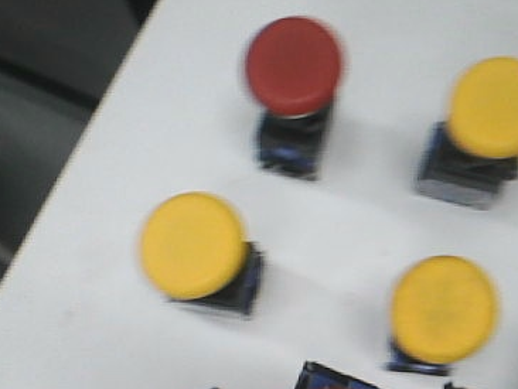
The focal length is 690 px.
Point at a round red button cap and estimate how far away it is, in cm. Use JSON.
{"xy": [293, 61], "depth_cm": 25.5}
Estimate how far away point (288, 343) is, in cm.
31.2
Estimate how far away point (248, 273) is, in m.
0.283
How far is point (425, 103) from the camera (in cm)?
33.2
